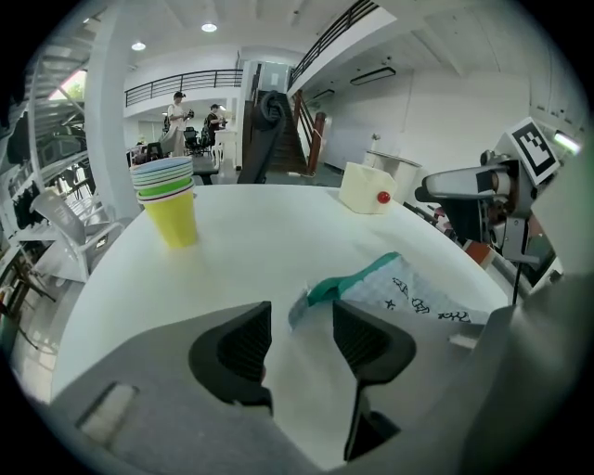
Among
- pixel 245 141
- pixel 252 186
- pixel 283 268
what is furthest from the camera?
pixel 245 141

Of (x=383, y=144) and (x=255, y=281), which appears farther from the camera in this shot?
(x=383, y=144)

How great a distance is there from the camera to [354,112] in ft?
9.69

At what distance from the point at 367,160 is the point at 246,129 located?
226.8 cm

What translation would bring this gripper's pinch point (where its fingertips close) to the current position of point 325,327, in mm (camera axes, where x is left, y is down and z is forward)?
(-15, 33, 5)

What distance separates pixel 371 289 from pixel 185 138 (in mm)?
6398

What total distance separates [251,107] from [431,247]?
2993mm

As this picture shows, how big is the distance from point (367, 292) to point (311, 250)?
101 millimetres

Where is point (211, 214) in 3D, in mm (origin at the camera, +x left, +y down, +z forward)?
(170, -37, 238)

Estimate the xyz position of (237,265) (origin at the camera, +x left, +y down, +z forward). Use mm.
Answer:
(77, 38, 160)

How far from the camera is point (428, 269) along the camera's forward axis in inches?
7.67

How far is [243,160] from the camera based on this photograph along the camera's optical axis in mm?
2411

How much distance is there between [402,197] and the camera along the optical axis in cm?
194.0

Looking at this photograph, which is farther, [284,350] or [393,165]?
[393,165]

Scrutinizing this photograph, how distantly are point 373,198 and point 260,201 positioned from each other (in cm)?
27.0

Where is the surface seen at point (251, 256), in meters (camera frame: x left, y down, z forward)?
(0.064, 0.029, 0.177)

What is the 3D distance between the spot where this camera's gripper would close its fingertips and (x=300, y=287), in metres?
0.04

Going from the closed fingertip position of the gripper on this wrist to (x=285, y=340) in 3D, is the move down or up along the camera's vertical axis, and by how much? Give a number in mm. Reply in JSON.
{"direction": "down", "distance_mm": 37}

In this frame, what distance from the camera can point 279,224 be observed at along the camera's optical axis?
0.820 feet

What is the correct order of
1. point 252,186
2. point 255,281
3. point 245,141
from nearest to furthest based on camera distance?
point 255,281, point 252,186, point 245,141

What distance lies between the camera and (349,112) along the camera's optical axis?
3.10m

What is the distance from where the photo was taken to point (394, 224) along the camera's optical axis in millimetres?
326

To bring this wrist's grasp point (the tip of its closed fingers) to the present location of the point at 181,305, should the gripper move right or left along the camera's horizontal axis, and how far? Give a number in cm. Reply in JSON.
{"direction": "left", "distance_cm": 12.4}

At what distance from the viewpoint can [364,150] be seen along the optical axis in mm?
2948

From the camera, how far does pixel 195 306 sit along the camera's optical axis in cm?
10.8

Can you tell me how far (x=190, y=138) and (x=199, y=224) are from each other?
6092 mm

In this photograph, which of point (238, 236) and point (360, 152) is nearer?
point (238, 236)
